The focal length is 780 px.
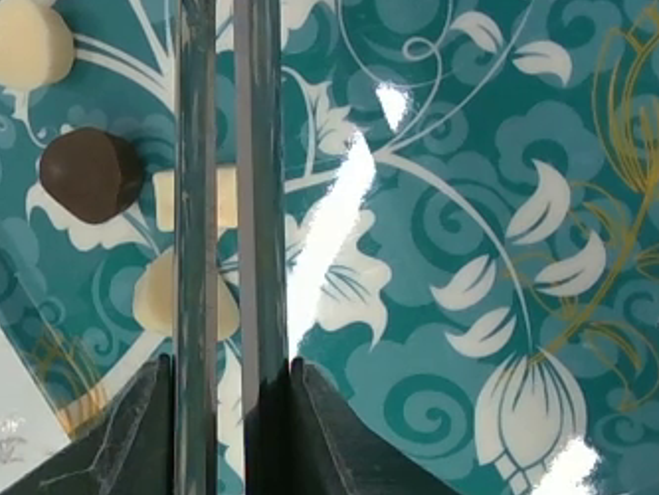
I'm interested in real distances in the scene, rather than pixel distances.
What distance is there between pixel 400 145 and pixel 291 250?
0.153 ft

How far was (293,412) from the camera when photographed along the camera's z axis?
5.10 inches

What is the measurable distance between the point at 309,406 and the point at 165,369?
34 mm

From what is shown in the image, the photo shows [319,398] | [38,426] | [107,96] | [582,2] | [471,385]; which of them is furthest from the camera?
[38,426]

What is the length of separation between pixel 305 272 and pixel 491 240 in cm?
5.7

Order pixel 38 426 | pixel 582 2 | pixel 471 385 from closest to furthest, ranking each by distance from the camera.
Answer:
pixel 582 2 → pixel 471 385 → pixel 38 426

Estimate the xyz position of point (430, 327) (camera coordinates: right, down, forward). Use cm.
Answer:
(2.9, 2.4, 23.3)

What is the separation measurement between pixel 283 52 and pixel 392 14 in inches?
1.35

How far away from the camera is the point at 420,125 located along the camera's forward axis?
226mm

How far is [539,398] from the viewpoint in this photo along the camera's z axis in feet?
0.744

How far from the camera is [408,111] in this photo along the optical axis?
0.227 m

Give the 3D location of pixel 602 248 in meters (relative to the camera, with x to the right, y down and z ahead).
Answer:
(0.072, 0.000, 0.215)

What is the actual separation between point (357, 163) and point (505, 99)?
4.5 centimetres

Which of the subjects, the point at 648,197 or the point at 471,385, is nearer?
the point at 648,197

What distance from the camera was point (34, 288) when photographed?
282 millimetres

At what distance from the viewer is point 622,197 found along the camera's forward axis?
21.2 centimetres

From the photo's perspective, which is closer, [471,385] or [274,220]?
[274,220]

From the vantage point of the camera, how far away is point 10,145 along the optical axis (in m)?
0.276

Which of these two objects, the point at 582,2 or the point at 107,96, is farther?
the point at 107,96

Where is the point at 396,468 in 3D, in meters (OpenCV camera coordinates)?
(0.008, 0.027, 0.094)

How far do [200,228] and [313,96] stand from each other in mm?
92

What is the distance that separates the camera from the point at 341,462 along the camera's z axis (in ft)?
0.312

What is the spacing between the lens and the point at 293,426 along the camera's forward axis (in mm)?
129
